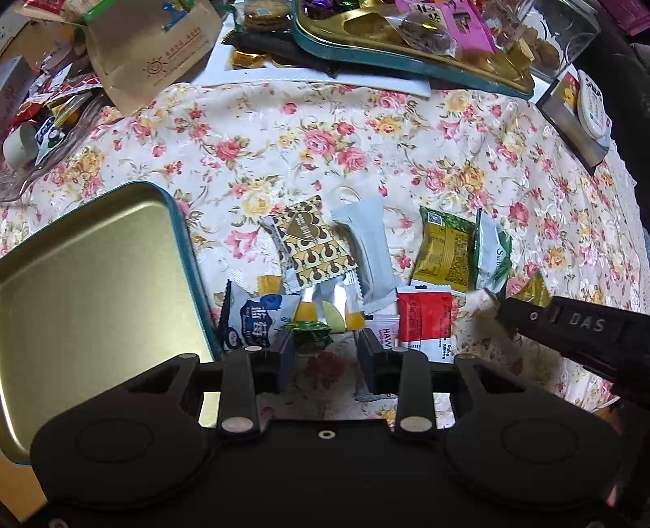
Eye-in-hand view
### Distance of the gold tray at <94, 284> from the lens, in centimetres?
21.0cm

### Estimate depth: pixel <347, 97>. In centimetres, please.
25.5cm

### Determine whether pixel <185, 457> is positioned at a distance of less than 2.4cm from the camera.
nope

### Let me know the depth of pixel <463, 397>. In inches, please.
2.9in

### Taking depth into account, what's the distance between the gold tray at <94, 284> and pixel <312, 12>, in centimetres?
31.6cm

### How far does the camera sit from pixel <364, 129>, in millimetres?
263mm

